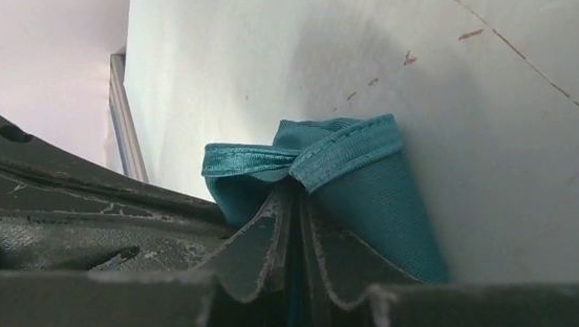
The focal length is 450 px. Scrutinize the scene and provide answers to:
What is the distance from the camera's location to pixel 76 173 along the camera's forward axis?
0.134 metres

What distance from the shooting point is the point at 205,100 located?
0.259 m

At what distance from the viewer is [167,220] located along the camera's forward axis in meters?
0.130

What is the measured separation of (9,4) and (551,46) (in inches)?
21.62

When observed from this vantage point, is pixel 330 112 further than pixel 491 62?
Yes

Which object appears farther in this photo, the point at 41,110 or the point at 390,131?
the point at 41,110

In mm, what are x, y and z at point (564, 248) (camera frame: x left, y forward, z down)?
(-50, 82, 16)

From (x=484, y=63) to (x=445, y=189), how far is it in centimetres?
3.0

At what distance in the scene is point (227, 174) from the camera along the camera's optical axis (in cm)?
12.9

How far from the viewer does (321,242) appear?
0.094 m

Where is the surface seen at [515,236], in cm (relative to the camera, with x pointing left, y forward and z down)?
(-4.6, 9.1, 1.5)

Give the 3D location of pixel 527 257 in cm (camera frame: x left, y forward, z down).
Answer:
(-4.7, 8.9, 1.9)

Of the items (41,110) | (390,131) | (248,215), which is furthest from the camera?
(41,110)

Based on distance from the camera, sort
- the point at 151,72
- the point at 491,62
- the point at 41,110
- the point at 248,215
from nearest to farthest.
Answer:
1. the point at 491,62
2. the point at 248,215
3. the point at 151,72
4. the point at 41,110

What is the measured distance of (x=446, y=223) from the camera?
10.7 centimetres

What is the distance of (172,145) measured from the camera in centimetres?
33.6

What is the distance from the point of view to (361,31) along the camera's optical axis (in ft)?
0.417

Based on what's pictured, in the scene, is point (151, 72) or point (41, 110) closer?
point (151, 72)

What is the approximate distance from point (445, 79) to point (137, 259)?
3.84 inches

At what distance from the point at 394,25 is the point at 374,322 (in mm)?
98

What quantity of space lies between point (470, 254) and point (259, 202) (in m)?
0.060

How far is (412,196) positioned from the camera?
4.38 inches

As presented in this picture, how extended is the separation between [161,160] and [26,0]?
10.66 inches
